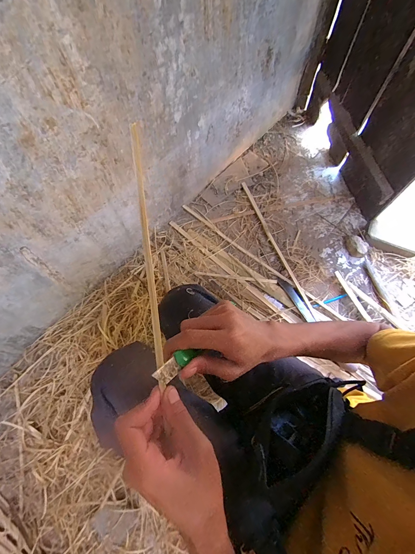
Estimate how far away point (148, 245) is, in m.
0.241
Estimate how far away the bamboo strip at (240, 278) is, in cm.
102.2
